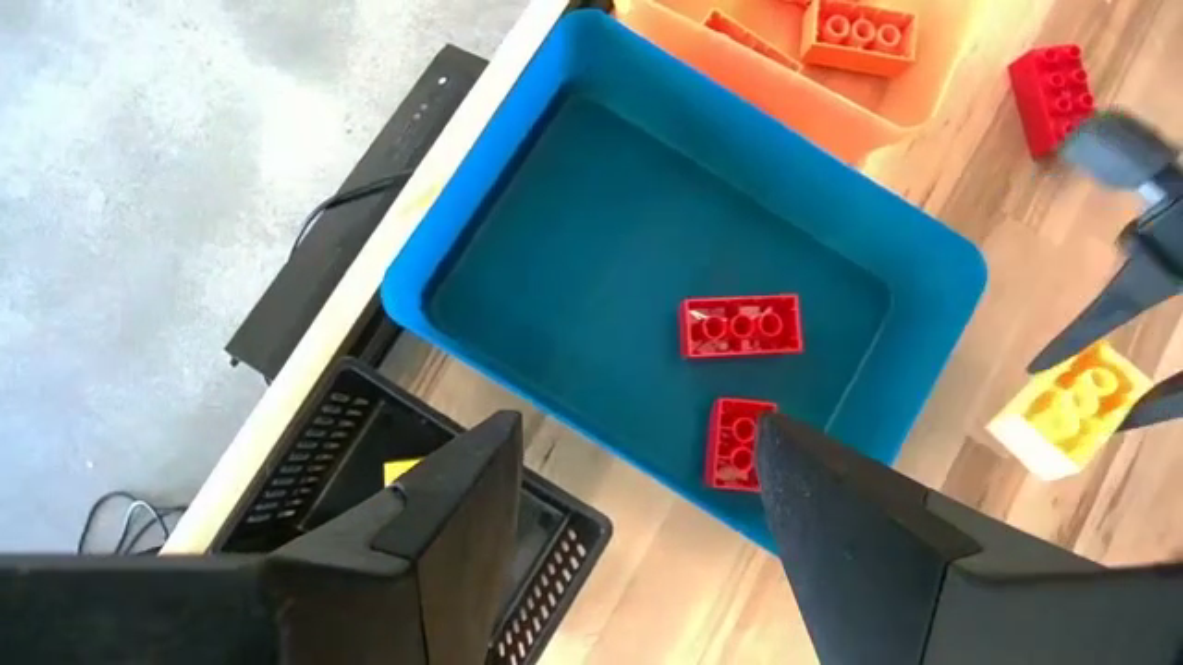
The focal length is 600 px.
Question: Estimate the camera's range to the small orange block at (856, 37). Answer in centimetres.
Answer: 36.3 cm

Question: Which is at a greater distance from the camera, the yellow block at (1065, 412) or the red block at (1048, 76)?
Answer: The red block

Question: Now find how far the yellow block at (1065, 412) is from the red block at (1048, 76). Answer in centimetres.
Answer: 22.9 cm

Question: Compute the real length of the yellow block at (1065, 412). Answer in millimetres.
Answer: 65 mm

